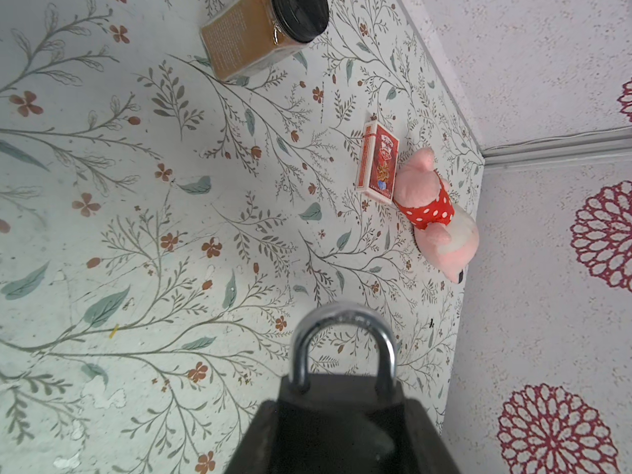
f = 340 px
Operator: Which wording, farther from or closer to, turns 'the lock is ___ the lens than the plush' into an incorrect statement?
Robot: farther from
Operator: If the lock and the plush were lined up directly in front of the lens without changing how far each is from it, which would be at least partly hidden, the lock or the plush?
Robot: the plush
